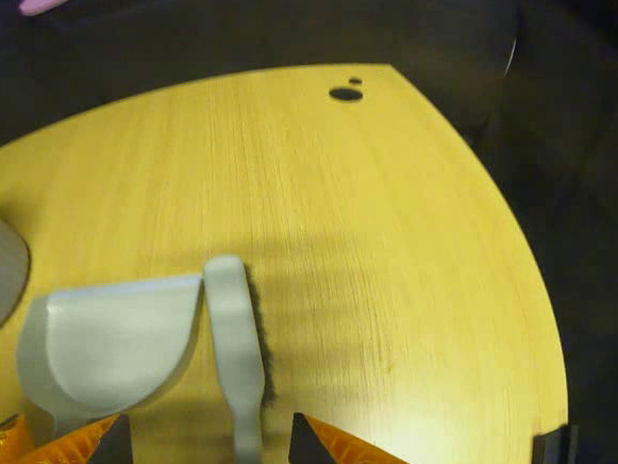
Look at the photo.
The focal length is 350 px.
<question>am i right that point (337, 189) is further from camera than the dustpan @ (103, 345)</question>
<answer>Yes.</answer>
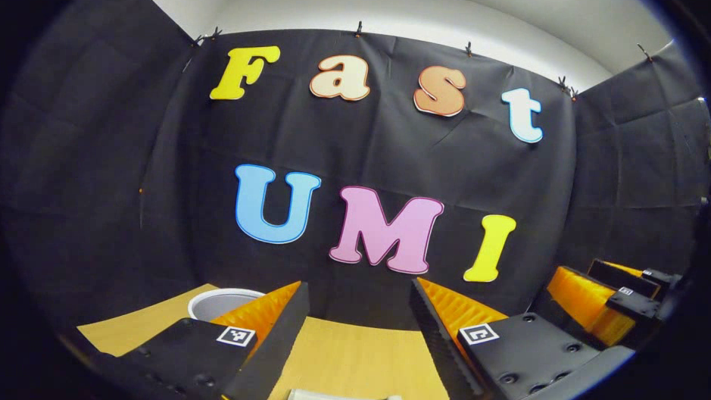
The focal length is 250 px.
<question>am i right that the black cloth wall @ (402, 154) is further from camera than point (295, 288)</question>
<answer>Yes.</answer>
